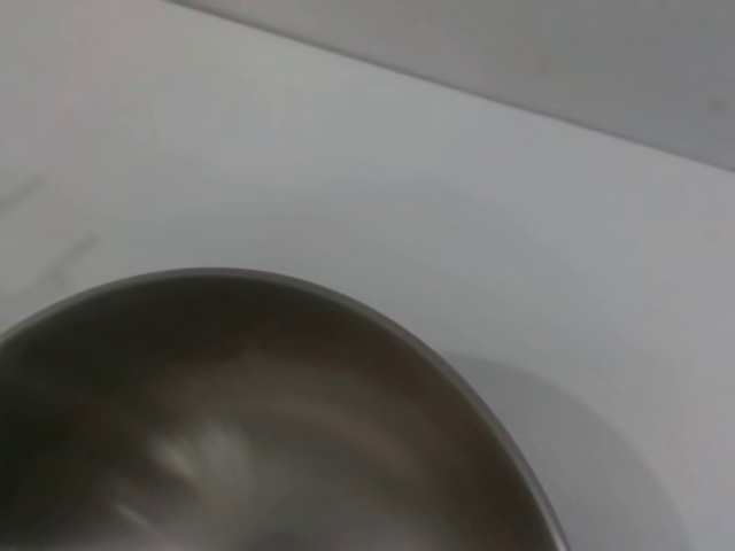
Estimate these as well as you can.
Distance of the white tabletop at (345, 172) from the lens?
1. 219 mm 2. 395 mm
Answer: 2.
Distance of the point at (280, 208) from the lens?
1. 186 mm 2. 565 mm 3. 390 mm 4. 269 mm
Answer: 3.
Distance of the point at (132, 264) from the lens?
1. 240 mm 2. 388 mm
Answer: 2.
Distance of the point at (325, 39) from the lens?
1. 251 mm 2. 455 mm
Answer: 2.
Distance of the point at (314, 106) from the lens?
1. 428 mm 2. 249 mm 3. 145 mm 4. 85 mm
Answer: 1.
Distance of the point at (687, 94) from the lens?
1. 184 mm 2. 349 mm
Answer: 2.
